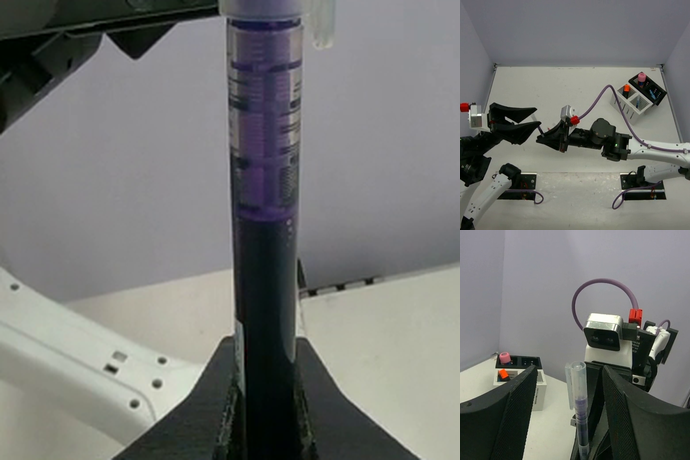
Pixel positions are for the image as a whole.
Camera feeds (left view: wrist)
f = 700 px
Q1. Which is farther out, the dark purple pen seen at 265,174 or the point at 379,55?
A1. The point at 379,55

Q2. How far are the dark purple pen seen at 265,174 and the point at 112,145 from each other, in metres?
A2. 0.555 metres

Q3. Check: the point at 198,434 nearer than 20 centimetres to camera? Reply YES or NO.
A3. YES

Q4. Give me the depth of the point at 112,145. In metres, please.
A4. 0.639 metres

